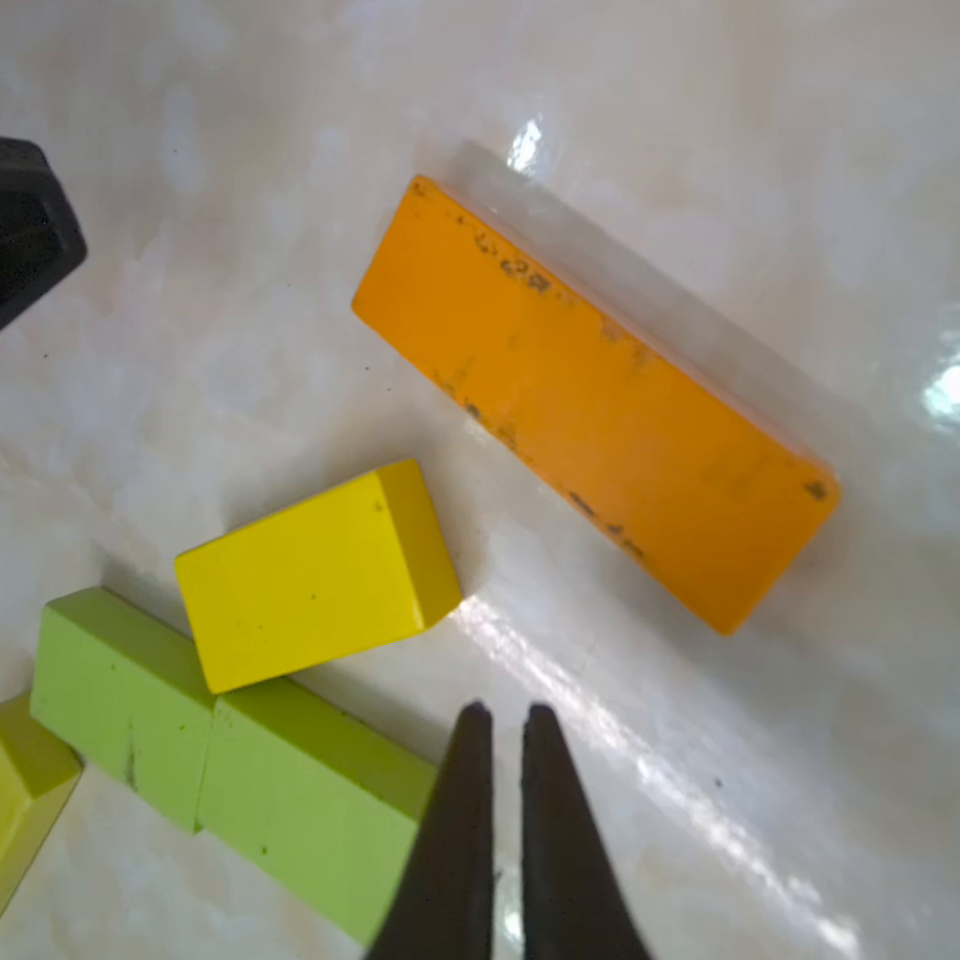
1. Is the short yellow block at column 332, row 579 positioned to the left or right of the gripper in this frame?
left
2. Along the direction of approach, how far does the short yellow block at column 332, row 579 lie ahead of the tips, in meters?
around 0.039m
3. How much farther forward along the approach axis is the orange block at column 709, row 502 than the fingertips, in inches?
around 0.9in
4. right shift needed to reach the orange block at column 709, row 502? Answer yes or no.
yes
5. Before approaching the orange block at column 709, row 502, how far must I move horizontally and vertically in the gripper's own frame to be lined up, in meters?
0.029m to the right, then 0.026m up
